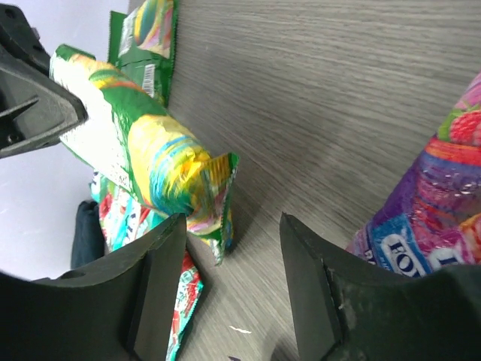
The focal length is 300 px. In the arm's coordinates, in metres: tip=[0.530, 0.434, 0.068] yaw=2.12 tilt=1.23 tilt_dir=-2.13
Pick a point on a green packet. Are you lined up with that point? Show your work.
Green packet: at (143, 35)
Going straight down, the gripper lands at: (291, 219)
Gap right in the image: about -0.171 m
Gap up in the image: about 0.198 m
Image right, in the arm's axes = (cos(yaw), sin(yaw)) = (cos(2.12), sin(2.12)) = (-0.522, 0.853)
Image up, in the arm's axes = (-sin(yaw), cos(yaw)) = (-0.853, -0.522)
Move = gap right * image right + gap up * image up = -0.171 * (-0.522, 0.853) + 0.198 * (-0.853, -0.522) = (-0.080, -0.249) m
Goal = tip + move = (0.530, 0.434) + (-0.080, -0.249) = (0.450, 0.185) m
Distance to move = sqrt((-0.080)^2 + (-0.249)^2) = 0.262 m
Lined up (within 0.02 m)? 0.262 >= 0.02, so no
